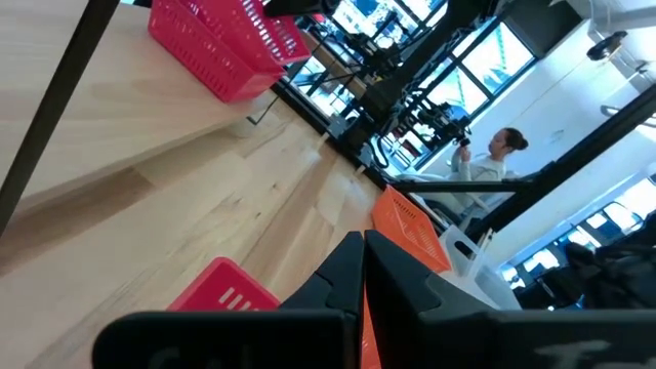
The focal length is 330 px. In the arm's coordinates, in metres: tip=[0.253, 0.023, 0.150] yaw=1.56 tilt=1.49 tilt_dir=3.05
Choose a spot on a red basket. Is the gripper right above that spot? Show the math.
Red basket: at (208, 31)
Where the gripper would land: below the picture
Offset right in the picture ≈ -0.152 m
Offset up in the picture ≈ 0.327 m
Picture right, in the arm's axes = (cos(yaw), sin(yaw)) = (cos(1.56), sin(1.56)) = (0.011, 1.000)
Picture up, in the arm's axes = (-sin(yaw), cos(yaw)) = (-1.000, 0.011)
Move = offset right · picture right + offset up · picture up = -0.152 · (0.011, 1.000) + 0.327 · (-1.000, 0.011) = (-0.329, -0.148) m
New position = tip + move = (0.253, 0.023) + (-0.329, -0.148) = (-0.076, -0.125) m
Length of the move = √((-0.329)² + (-0.148)²) = 0.361 m
Lined up (within 0.02 m)? 0.361 ≥ 0.02, so no
